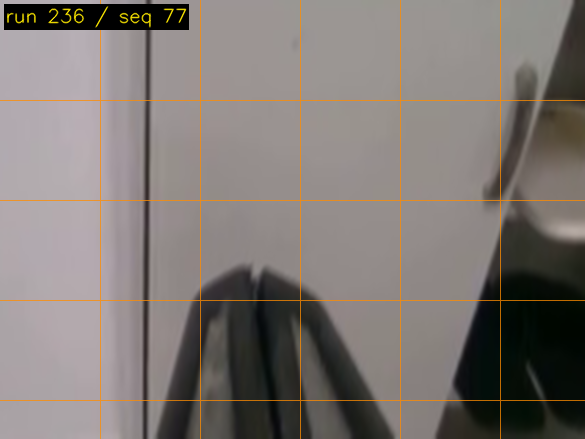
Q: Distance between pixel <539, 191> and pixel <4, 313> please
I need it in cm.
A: 63.5 centimeters
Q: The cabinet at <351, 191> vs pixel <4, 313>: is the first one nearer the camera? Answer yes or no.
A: yes
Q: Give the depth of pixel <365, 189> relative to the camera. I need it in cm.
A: 68.8 centimeters
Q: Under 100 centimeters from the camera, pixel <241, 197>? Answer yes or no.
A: yes
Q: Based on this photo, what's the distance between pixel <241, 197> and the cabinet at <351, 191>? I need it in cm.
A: 8.4 centimeters
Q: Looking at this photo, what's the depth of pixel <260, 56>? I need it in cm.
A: 60.5 centimeters
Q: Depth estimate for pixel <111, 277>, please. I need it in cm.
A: 103.3 centimeters
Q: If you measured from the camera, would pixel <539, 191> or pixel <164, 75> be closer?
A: pixel <164, 75>
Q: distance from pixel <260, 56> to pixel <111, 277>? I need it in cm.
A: 49.8 centimeters
